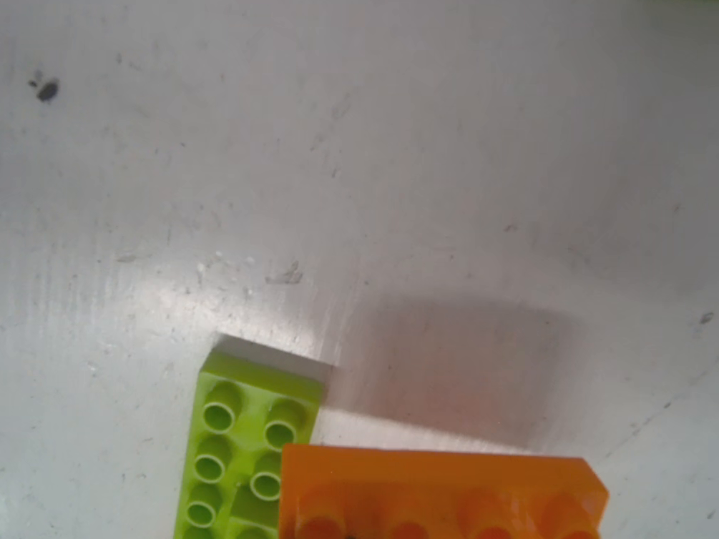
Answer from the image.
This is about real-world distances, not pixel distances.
Judging from the image, how far is point [284, 461] from point [58, 197]? No need to be exact. Say it as you would aloud.
eight centimetres
How far apart, point to point, are point [114, 249] and point [478, 45]? No need to be exact. Say it as you would aloud.
nine centimetres
how far away is point [235, 295] from the camera in this shot
No need to be exact. Say it as you would aloud.
twelve centimetres
How far off is point [74, 324] from whoever took this picture? No need to be exact. Say it as you would aloud.
twelve centimetres
Report the depth value at point [284, 461]. No need to be exact. Say it as you would aloud.
ten centimetres
Along the viewing direction, how far away is point [58, 197]? No need to be exact. Say it as you would aloud.
eleven centimetres
